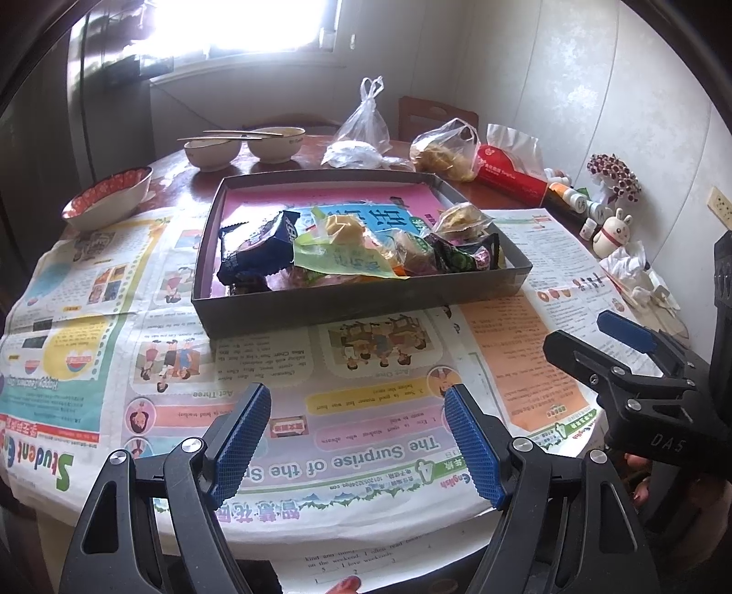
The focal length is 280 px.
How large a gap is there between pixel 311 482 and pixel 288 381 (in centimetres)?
6.8

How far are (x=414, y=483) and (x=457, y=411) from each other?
7.1 cm

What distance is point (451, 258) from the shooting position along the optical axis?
22.3 centimetres

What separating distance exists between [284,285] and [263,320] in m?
0.028

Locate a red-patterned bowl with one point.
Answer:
(108, 199)

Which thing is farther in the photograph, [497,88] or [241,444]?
[497,88]

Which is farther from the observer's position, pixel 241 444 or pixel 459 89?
pixel 459 89

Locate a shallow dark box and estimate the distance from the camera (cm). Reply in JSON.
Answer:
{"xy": [320, 307], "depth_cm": 19.7}

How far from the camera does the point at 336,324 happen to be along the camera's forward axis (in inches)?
8.45

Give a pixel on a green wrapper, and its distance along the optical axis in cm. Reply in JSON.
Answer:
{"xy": [341, 261], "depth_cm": 19.3}

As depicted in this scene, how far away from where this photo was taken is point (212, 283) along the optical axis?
210mm

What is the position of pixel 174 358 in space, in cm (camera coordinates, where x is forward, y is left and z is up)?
(17.0, 13.4, -3.3)

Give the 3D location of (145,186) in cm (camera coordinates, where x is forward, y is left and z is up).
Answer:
(29.1, 31.3, 18.5)

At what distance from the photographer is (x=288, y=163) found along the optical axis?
1.528ft

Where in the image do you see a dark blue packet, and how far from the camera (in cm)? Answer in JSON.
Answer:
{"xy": [256, 247], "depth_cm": 17.2}

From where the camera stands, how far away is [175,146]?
944 mm

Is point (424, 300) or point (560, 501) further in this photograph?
point (424, 300)

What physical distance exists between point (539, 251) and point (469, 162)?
0.242 m

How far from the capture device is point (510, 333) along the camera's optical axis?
0.233 m

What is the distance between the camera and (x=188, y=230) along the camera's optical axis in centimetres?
28.0

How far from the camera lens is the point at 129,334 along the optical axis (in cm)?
17.4
